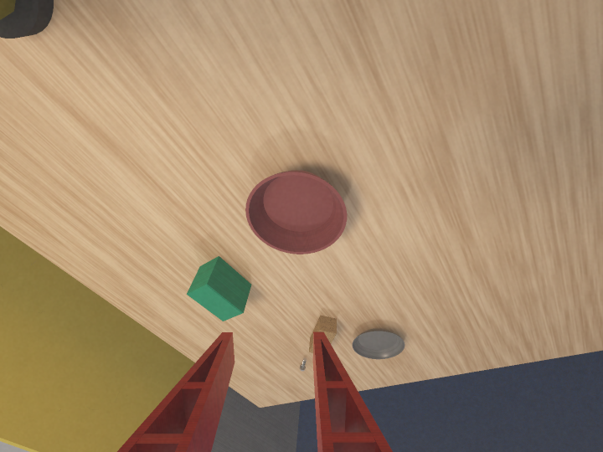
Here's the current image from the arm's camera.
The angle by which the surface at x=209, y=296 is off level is 0°.
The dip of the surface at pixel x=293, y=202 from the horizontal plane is 0°.
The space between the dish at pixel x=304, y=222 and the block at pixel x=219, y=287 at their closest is 9.3 centimeters.
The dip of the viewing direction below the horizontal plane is 51°.
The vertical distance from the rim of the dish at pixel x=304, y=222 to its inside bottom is 2.5 centimeters.
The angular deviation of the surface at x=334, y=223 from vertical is 25°.
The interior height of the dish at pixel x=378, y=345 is 1.1 centimeters.
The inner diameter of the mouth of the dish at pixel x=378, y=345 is 8.2 centimeters.
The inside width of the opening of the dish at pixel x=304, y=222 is 10.3 centimeters.
